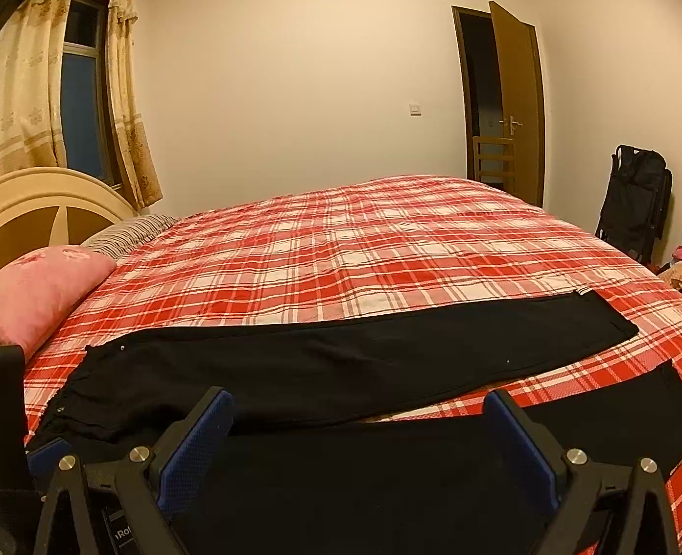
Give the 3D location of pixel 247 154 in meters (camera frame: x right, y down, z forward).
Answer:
(-0.741, -0.977, 2.170)

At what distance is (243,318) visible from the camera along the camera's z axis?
1.508 feet

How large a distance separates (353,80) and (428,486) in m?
2.62

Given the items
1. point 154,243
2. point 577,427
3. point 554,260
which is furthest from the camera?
point 154,243

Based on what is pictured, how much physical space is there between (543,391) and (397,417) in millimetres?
153

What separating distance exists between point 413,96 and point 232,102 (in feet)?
4.88

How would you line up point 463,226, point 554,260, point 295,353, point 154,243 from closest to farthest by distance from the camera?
point 295,353
point 554,260
point 463,226
point 154,243

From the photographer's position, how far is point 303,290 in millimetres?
518

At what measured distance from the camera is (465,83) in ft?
7.11

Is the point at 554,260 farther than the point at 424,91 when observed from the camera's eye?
No

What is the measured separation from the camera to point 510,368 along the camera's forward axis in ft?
0.89

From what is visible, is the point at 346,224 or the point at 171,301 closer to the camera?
the point at 171,301

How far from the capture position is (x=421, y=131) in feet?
7.72

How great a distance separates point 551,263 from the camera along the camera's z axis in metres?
0.49

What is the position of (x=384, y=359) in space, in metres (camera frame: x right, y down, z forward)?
(0.046, 0.088, 0.315)

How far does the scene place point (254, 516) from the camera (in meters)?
0.16

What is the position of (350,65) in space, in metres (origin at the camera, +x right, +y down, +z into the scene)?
(0.051, -1.751, 2.035)

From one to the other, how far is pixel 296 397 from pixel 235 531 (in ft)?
0.48

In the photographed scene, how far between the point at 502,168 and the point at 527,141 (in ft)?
1.47

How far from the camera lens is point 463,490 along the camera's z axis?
16.4cm

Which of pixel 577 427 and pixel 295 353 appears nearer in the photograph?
pixel 577 427

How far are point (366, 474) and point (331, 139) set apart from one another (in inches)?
95.51

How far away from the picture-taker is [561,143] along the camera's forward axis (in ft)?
6.58
